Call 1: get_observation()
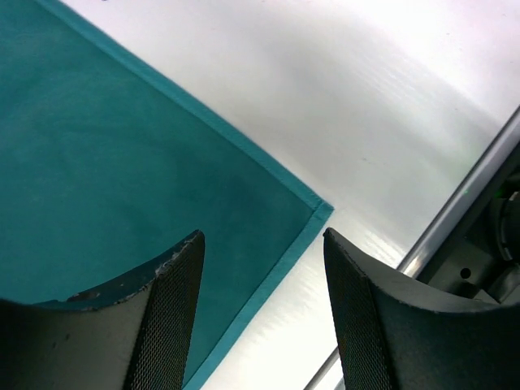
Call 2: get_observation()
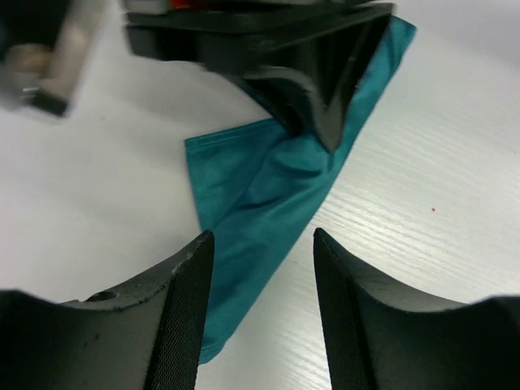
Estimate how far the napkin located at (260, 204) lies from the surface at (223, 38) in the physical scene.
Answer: ~10.9 centimetres
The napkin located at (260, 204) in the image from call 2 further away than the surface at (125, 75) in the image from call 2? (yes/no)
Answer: no
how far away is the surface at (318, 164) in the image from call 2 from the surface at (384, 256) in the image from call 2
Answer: 7.5 centimetres or so.
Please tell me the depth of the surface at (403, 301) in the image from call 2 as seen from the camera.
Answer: About 7.3 centimetres from the camera.
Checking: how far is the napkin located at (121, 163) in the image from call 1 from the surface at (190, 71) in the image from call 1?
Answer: My estimate is 6.5 centimetres.
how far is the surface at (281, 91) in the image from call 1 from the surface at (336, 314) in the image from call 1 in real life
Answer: Close to 12.4 centimetres.
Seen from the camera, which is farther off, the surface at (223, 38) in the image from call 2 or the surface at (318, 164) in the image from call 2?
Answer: The surface at (318, 164) in the image from call 2 sits farther back.
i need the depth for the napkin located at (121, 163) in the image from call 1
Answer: The camera is 17.9 centimetres from the napkin located at (121, 163) in the image from call 1.
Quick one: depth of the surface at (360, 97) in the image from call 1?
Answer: It's roughly 18.6 centimetres from the lens.
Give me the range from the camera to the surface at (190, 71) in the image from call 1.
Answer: Looks like 18.1 centimetres.
